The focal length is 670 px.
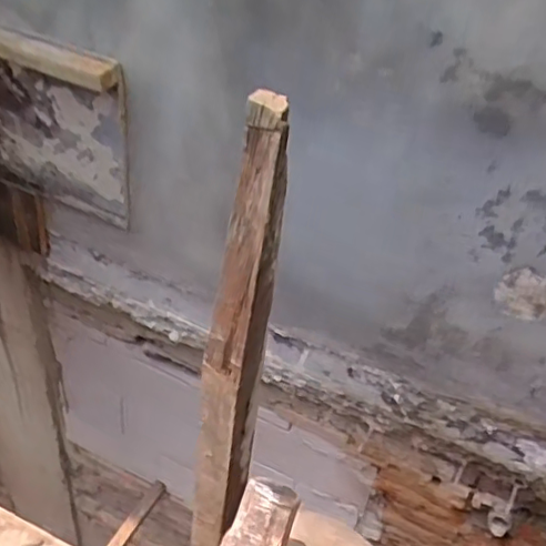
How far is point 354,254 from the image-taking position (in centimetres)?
125.4

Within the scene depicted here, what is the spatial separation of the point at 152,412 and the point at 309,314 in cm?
80.9

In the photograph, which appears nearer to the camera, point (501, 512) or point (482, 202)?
point (482, 202)

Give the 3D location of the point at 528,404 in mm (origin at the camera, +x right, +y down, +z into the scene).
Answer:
(499, 257, 1315)

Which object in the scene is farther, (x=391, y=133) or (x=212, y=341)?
(x=391, y=133)

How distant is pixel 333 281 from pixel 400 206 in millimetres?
226

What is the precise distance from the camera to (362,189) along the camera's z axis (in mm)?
1184

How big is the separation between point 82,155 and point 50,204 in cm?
21.1

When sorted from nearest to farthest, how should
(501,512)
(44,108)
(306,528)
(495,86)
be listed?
1. (306,528)
2. (495,86)
3. (44,108)
4. (501,512)

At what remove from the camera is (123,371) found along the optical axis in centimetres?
195.6

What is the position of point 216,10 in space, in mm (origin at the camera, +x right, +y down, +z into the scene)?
(-97, -455, 1171)

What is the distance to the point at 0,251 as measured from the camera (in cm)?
181.9

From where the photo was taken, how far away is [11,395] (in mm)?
2330

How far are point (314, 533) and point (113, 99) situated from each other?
3.379ft

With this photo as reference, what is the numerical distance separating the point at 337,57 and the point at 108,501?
1954 millimetres

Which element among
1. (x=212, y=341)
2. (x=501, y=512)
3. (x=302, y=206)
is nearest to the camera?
(x=212, y=341)

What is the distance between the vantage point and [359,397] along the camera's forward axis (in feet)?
4.973

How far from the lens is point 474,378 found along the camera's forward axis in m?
1.332

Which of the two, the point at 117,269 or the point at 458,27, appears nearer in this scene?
the point at 458,27

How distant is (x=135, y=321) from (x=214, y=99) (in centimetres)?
71.1

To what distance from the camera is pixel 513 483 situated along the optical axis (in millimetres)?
1446

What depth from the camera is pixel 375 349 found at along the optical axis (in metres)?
1.409

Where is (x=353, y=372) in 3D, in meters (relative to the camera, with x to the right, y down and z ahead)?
(0.178, 0.219, 1.482)
